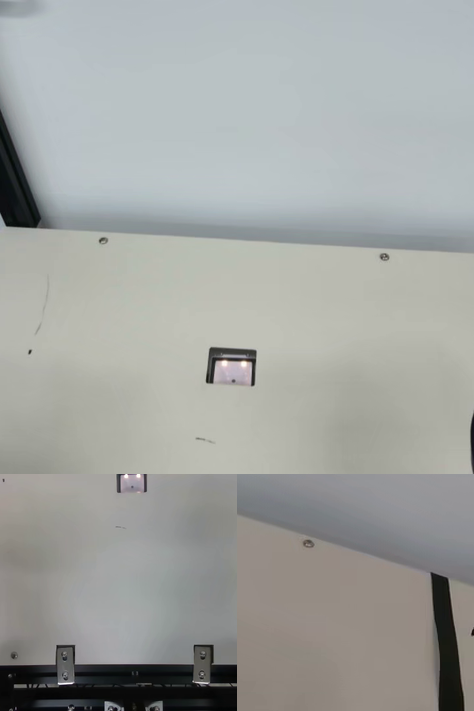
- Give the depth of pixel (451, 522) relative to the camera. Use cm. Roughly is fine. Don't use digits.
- fifty-five centimetres
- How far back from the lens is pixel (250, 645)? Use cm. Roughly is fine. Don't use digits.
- thirty-seven centimetres
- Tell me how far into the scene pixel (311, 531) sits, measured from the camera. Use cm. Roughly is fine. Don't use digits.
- fifty-eight centimetres
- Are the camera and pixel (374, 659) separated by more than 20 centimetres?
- yes
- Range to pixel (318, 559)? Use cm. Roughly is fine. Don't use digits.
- fifty centimetres
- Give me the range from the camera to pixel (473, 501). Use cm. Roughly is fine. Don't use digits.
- fifty-two centimetres
